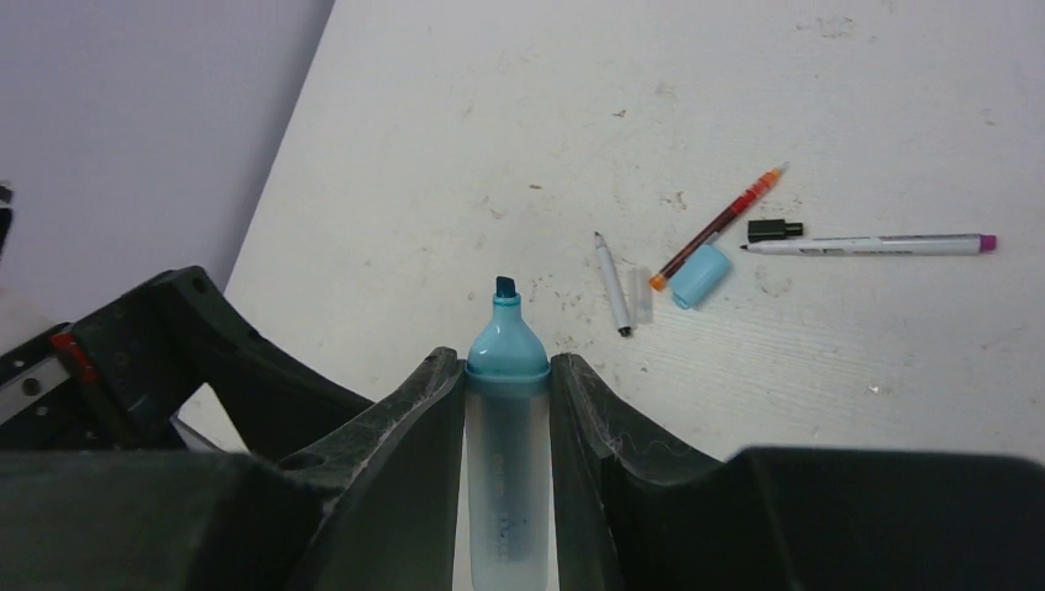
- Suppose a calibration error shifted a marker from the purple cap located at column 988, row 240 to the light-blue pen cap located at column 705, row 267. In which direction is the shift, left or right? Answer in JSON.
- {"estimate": "left"}
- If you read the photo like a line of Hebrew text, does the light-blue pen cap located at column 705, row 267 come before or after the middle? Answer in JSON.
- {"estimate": "before"}
